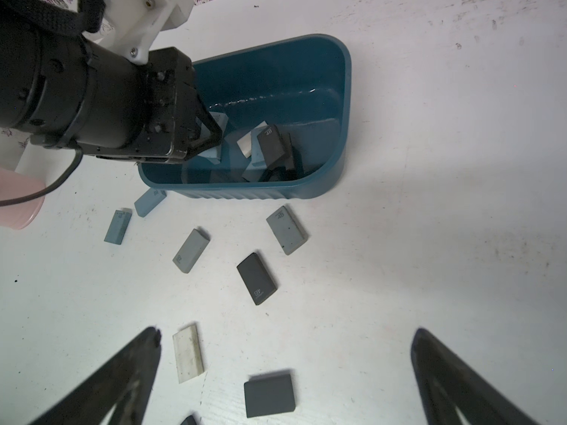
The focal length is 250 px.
If the picture were mirrored top-to-bottom, would the small blue eraser seen at (x=122, y=216) then sit nearer the top edge than the black eraser seen at (x=259, y=283)?
no

After a horizontal flip of the picture, would the black eraser seen at (x=259, y=283) sit further to the left or right than the small blue eraser seen at (x=122, y=216)?
left

Using pixel coordinates with the origin at the top-left corner, does the small blue eraser seen at (x=122, y=216) have a smaller x value than the black eraser seen at (x=259, y=283)?
yes

Bucketing x into two bins where bin 0 is the left half, which does the grey eraser seen at (x=194, y=244) fall in, column 1 or column 0?
column 0

